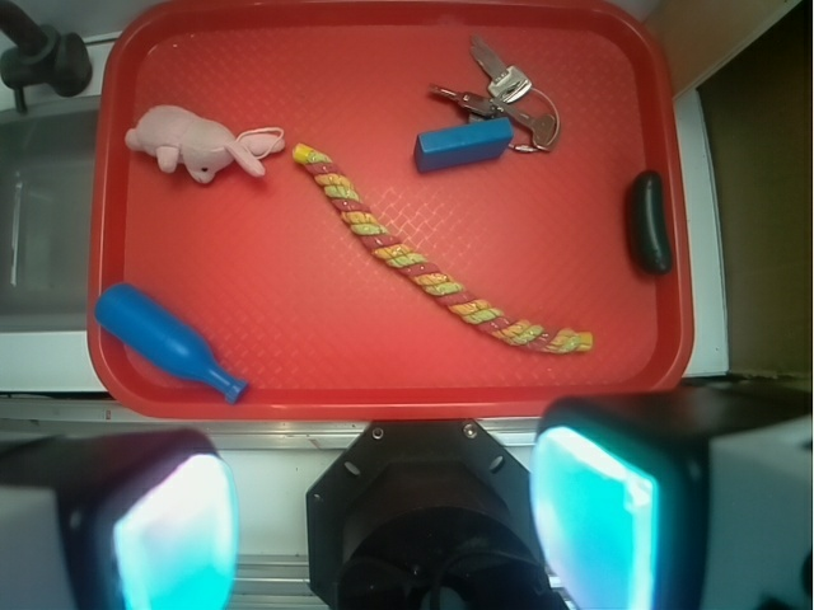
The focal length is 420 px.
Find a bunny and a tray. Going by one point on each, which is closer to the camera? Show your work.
Bunny: pixel (191, 140), depth ≈ 26.0 cm
Tray: pixel (509, 242), depth ≈ 29.1 cm
Compare the depths: 26.0 < 29.1
Answer: bunny
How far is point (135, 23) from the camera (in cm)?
28.4
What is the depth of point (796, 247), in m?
0.240
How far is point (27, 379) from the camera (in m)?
0.283
